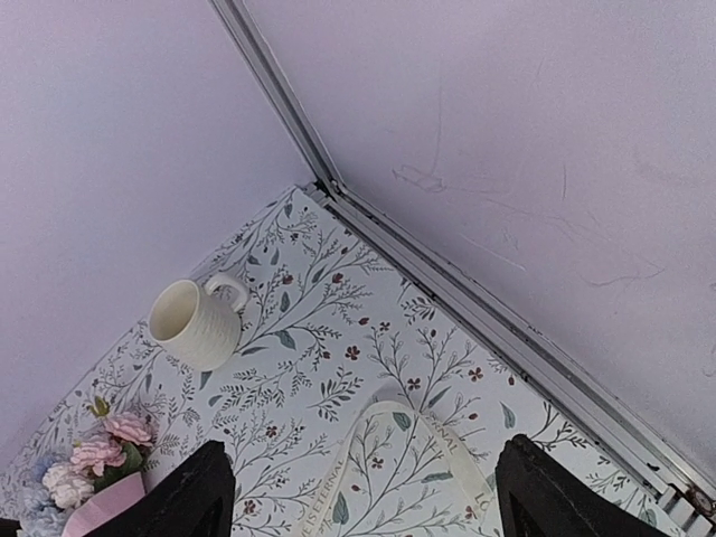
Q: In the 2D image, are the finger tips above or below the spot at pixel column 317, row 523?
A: above
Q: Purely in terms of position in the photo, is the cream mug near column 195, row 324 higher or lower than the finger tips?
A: higher
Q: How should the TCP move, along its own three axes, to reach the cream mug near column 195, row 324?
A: 19.0 centimeters left, then 14.8 centimeters down, then 27.9 centimeters forward
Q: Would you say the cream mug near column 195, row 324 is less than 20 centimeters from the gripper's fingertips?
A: no
